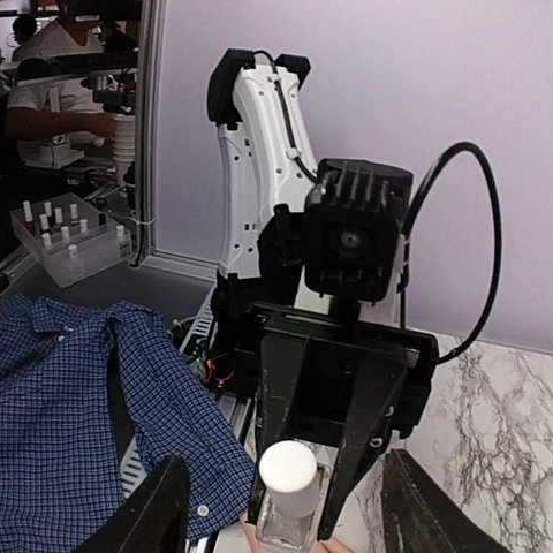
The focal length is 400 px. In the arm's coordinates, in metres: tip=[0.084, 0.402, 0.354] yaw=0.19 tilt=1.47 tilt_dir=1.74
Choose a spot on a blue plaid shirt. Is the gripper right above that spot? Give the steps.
Blue plaid shirt: pixel (21, 471)
Where the gripper would land: (284, 479)
Offset right in the picture ≈ -0.253 m
Offset up in the picture ≈ 0.130 m
Picture right, in the arm's axes = (cos(yaw), sin(yaw)) = (cos(0.19), sin(0.19)) = (0.982, 0.189)
Picture up, in the arm's axes = (-sin(yaw), cos(yaw)) = (-0.189, 0.982)
Move = offset right × picture right + offset up × picture up = -0.253 × (0.982, 0.189) + 0.130 × (-0.189, 0.982) = (-0.273, 0.080) m
Goal = tip + move = (0.084, 0.402) + (-0.273, 0.080) = (-0.189, 0.482) m
Length of the move = √((-0.273)² + 0.080²) = 0.284 m
Lined up (within 0.02 m)? 0.284 ≥ 0.02, so no
